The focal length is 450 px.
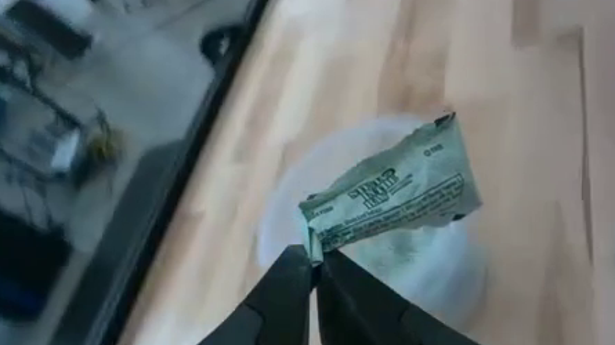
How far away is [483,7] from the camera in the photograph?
367mm

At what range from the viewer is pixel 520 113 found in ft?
0.957

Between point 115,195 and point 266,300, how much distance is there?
2660 millimetres

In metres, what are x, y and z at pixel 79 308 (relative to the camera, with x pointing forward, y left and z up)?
(2.030, 1.090, -0.651)

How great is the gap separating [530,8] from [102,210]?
8.342ft

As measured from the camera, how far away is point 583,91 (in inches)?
10.84

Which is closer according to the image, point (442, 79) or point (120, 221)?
point (442, 79)

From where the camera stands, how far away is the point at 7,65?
9.459 feet

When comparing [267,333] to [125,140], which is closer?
[267,333]

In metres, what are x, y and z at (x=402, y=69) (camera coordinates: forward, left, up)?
(0.380, -0.078, 0.085)

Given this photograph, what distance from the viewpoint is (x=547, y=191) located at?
0.829 feet

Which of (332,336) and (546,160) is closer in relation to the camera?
(332,336)

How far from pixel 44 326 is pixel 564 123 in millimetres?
2502

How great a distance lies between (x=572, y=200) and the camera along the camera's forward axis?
0.797ft

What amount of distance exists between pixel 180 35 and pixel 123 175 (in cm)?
131.2

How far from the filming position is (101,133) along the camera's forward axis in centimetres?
299.4

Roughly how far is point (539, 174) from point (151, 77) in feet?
10.736

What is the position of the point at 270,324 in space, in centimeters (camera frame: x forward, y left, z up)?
(6.6, 0.6, -2.3)

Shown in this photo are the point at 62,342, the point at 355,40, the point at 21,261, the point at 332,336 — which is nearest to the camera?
the point at 332,336

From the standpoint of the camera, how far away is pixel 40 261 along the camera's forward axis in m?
2.278

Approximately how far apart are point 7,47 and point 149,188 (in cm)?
159.9

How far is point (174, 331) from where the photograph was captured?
355 millimetres

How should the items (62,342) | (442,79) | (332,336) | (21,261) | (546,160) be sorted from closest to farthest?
(332,336) < (546,160) < (442,79) < (62,342) < (21,261)
